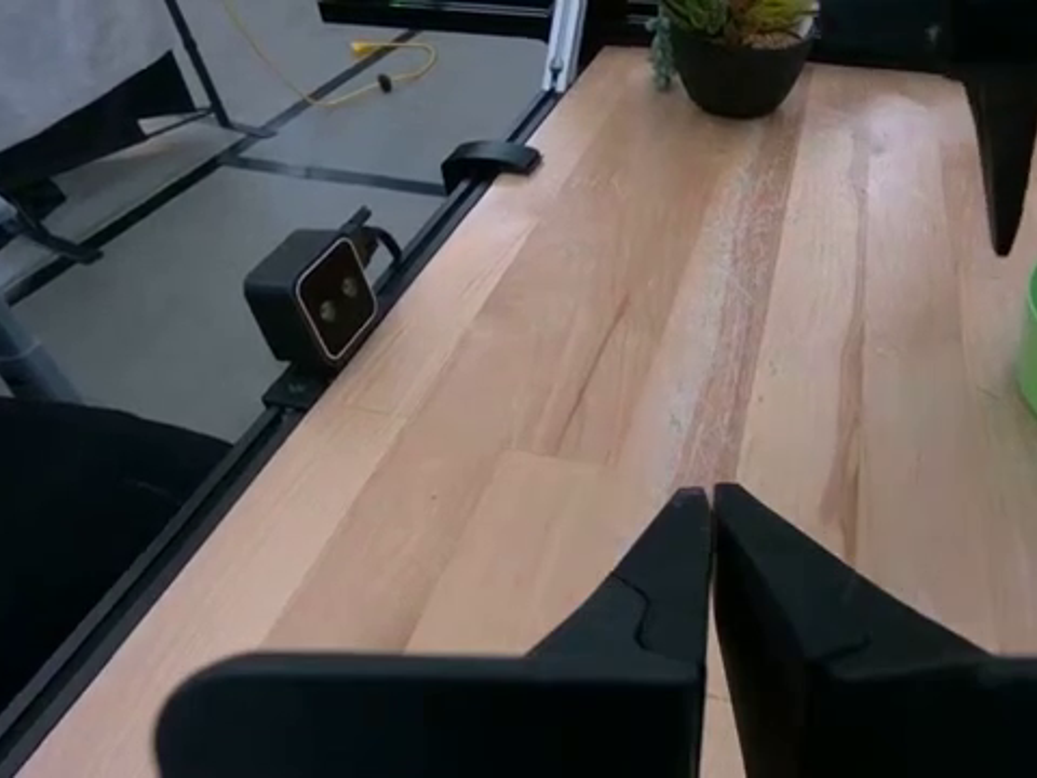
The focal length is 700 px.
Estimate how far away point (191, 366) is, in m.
1.40
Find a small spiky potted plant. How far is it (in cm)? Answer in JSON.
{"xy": [739, 39], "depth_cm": 44.2}
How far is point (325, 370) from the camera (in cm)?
30.1
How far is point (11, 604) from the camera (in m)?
0.28
